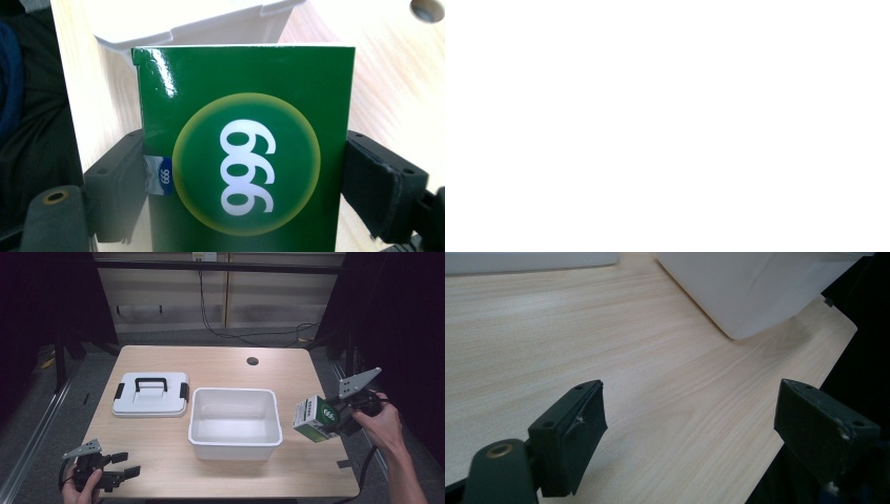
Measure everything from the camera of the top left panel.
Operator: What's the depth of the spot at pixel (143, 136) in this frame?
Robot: ~0.085 metres
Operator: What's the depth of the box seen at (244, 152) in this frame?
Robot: ~0.083 metres
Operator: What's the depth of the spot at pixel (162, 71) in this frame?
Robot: ~0.080 metres
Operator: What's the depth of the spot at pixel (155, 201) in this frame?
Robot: ~0.089 metres
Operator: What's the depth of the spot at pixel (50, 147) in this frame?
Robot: ~0.331 metres
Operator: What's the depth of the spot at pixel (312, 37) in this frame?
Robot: ~0.309 metres
